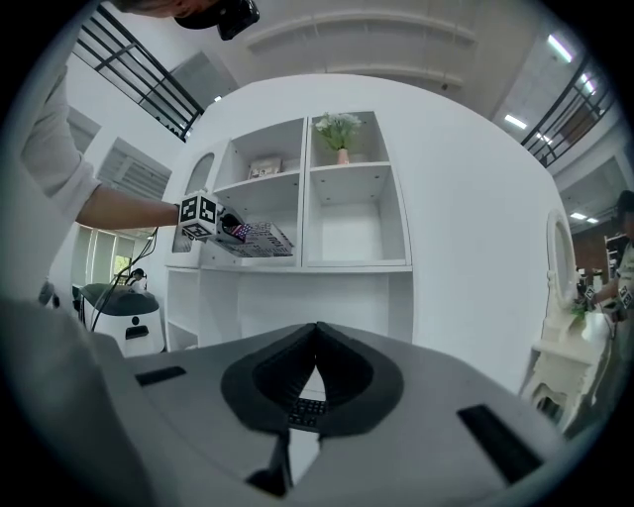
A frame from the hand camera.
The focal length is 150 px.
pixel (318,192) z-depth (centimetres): 55.7
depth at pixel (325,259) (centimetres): 62.0
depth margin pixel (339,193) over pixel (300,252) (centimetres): 15.9
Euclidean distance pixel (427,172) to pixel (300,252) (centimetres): 65.6
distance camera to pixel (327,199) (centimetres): 60.7
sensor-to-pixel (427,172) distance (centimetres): 53.3
